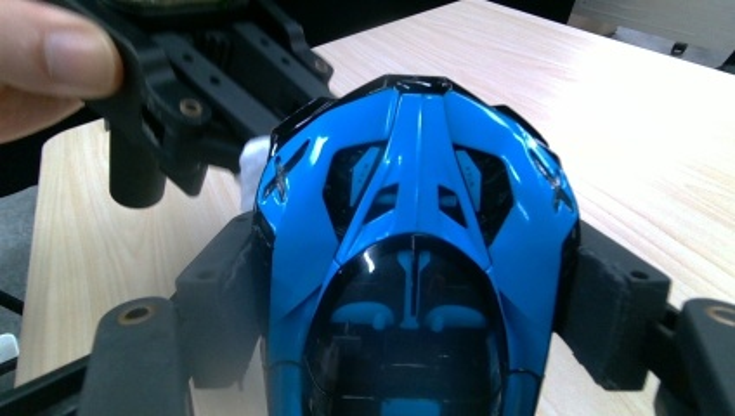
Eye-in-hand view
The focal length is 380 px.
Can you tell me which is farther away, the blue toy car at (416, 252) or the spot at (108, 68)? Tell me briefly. That would be the spot at (108, 68).
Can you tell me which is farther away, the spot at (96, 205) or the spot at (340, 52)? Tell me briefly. That would be the spot at (340, 52).
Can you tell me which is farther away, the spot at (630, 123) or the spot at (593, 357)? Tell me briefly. That would be the spot at (630, 123).
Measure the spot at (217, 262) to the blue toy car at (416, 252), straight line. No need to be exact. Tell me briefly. Close to 4 centimetres.
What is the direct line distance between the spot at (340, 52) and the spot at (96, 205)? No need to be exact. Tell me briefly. Around 32 centimetres, point to point.
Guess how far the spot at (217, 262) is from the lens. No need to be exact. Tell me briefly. About 7 centimetres from the camera.
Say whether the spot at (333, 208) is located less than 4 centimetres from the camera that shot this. no
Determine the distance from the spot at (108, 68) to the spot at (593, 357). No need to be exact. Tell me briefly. My estimate is 13 centimetres.
